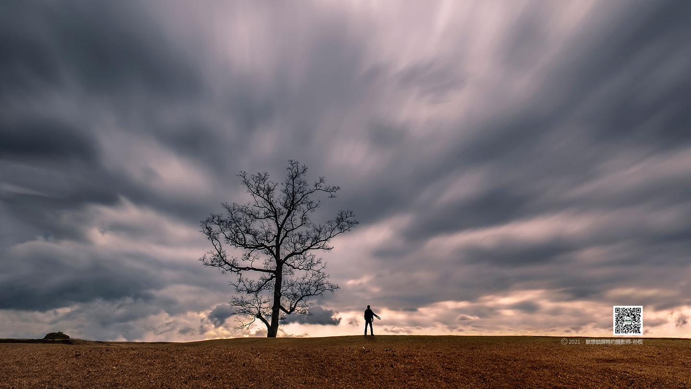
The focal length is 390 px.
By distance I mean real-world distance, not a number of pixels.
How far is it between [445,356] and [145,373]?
15.6m

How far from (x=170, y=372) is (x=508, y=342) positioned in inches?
799

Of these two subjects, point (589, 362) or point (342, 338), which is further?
point (342, 338)

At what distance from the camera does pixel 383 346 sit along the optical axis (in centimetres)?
2342

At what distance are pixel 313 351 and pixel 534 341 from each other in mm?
14886

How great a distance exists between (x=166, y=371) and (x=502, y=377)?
16.5 metres

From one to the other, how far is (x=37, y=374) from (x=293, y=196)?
24.0m

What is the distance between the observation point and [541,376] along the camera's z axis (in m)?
18.8

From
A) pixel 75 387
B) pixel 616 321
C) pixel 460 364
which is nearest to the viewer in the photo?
pixel 75 387

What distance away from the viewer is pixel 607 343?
25906 mm

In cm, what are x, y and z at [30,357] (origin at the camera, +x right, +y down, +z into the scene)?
(-1711, 882, 2094)

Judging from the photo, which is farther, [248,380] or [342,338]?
[342,338]

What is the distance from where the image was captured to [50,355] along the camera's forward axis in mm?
21266

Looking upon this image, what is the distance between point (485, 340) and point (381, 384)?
11150mm

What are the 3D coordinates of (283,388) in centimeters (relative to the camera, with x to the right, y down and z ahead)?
(-281, 874, 1741)

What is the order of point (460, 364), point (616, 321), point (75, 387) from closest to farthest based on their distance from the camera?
point (75, 387)
point (460, 364)
point (616, 321)

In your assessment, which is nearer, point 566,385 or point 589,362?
point 566,385

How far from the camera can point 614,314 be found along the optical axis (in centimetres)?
2498

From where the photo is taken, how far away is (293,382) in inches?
714

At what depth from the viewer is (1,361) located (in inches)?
792

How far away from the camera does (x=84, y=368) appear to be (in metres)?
19.2

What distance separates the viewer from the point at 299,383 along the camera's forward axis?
17.9 metres

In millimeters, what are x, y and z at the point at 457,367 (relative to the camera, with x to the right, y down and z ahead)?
(5753, 8920, 19875)
